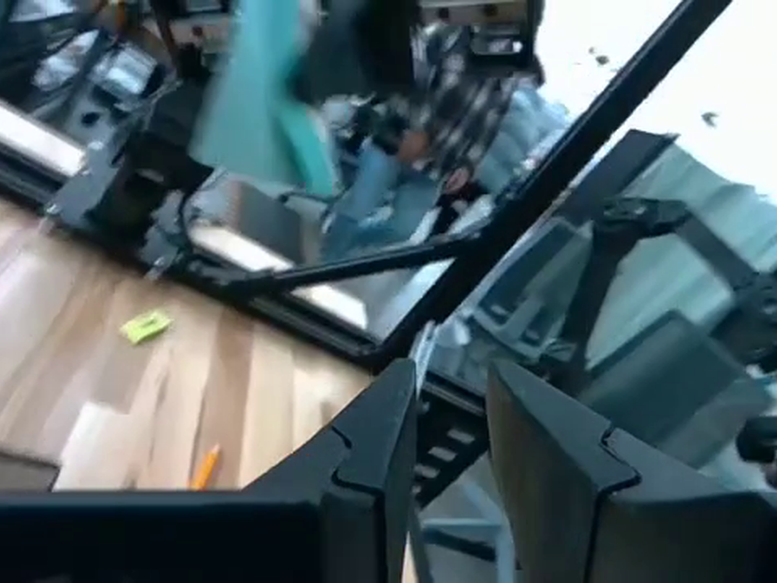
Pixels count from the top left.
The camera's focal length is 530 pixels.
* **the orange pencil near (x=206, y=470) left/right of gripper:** left
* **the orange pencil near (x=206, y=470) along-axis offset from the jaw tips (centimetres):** 25.2
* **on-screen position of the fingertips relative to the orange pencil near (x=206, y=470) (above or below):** above
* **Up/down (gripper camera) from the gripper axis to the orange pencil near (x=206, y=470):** down
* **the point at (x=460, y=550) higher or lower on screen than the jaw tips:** lower
